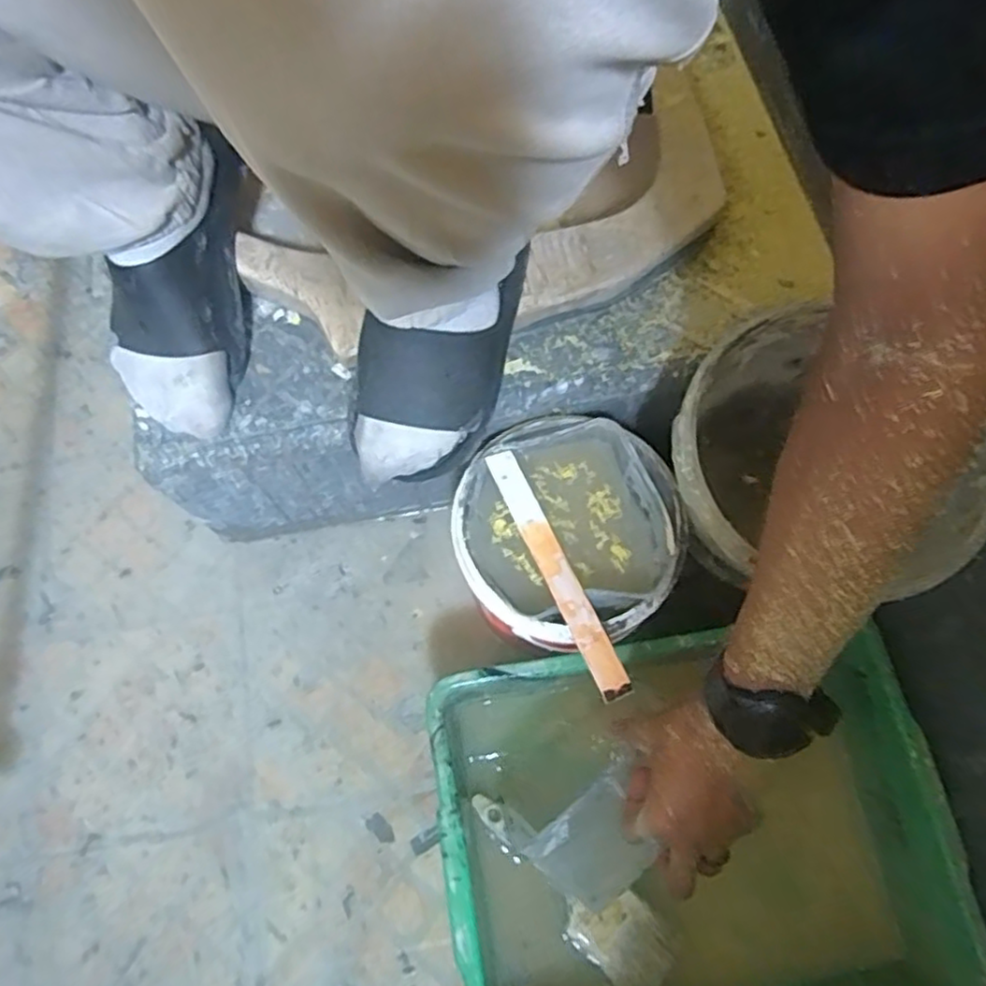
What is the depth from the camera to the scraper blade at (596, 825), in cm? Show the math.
Opposite edges: (526, 858), (628, 764)
Real size across the line of sight ≈ 10.3 cm
Size in the image = √((628 − 526)² + (858 − 764)²) = 139 px
Focal length ≈ 680 px
Distance from the camera = focal length × real size / size in the image = 680 × 10.3 / 139 = 50.4 cm
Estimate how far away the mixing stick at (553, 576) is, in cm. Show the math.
Opposite edges: (497, 453), (619, 696)
Real size across the line of sight ≈ 20.6 cm
Size in the image = √((619 − 497)² + (696 − 453)²) = 272 px
Distance from the camera = focal length × real size / size in the image = 680 × 20.6 / 272 = 51.5 cm
